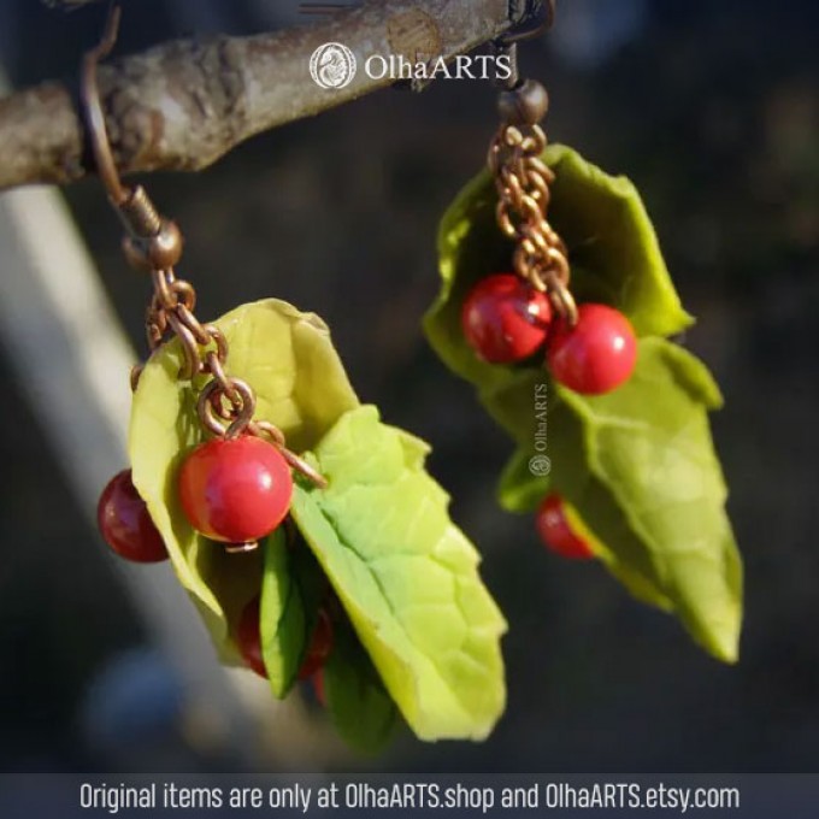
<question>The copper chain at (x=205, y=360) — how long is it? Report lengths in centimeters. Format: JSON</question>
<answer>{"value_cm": 2.2}</answer>
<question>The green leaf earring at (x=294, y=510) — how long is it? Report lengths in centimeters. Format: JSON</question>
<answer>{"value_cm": 5.6}</answer>
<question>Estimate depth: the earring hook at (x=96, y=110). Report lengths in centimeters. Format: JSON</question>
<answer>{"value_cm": 12.0}</answer>
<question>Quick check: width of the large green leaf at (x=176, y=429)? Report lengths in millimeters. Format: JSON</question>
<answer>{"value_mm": 13}</answer>
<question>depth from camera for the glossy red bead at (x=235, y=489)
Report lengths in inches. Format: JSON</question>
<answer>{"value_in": 5.1}</answer>
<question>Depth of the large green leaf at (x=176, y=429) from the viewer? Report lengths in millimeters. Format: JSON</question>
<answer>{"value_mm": 134}</answer>
